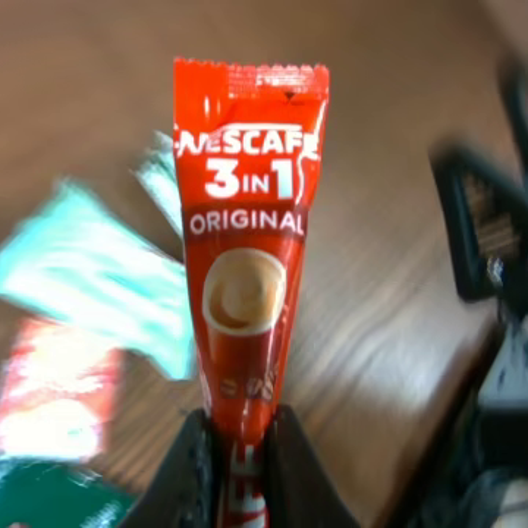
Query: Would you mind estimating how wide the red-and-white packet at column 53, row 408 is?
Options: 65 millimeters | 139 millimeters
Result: 65 millimeters
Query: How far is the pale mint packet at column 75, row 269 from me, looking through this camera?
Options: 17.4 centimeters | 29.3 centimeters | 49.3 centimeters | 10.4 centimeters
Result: 29.3 centimeters
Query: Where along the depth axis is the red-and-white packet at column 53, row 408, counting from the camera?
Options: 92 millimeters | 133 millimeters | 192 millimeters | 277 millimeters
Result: 277 millimeters
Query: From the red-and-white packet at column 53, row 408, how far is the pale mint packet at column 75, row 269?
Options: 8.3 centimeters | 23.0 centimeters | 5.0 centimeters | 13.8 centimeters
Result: 8.3 centimeters
